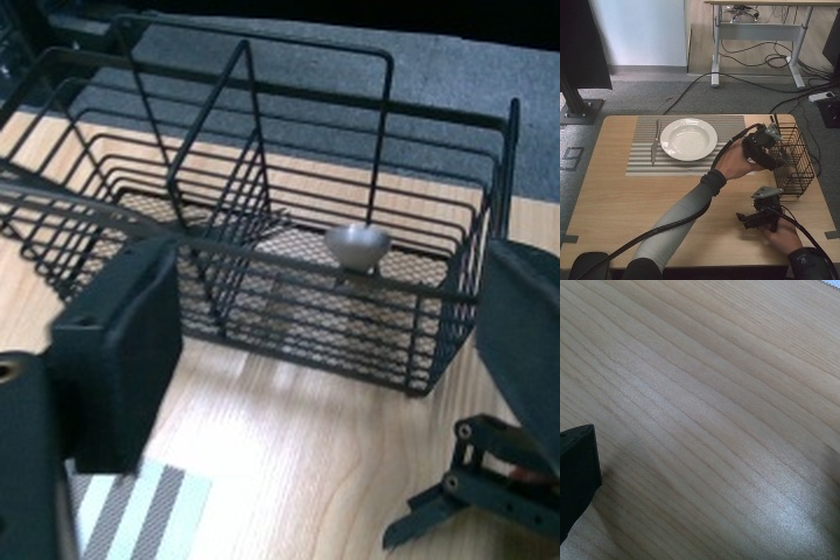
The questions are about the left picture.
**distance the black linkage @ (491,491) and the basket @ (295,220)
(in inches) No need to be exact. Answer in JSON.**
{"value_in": 7}

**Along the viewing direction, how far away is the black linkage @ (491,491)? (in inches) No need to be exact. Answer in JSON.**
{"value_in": 8}

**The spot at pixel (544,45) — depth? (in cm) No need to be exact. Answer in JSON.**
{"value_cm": 98}

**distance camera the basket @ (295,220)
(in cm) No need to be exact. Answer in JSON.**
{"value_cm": 32}

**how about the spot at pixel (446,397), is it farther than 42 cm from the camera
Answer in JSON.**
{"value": false}

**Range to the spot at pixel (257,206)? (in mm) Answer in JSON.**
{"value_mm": 313}

